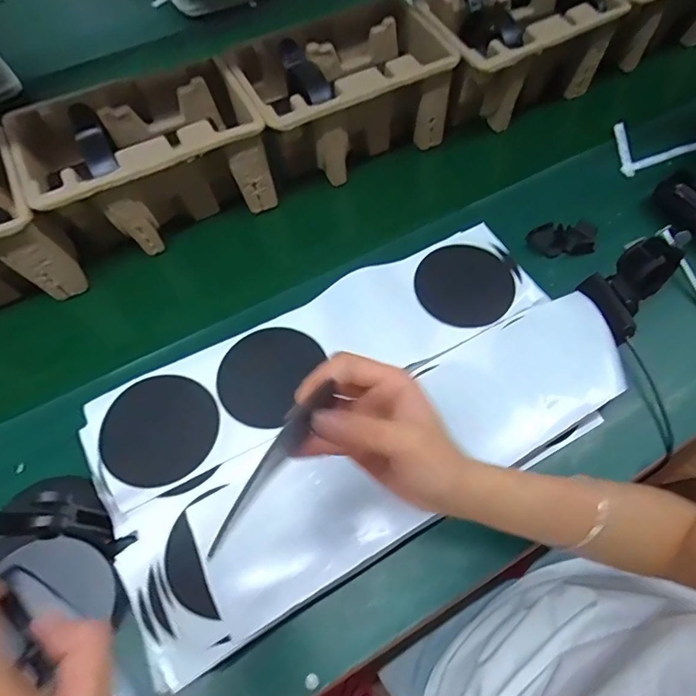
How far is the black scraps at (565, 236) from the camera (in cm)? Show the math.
Endpoints: (525, 240), (596, 235)
Actual size: about 7.9 cm
Apparent size = sqrt((596 - 525)^2 + (240 - 235)^2) = 71 px
Focal length: about 460 px
Depth = focal length * actual size / apparent size = 460 * 7.9 / 71 = 51.2 cm
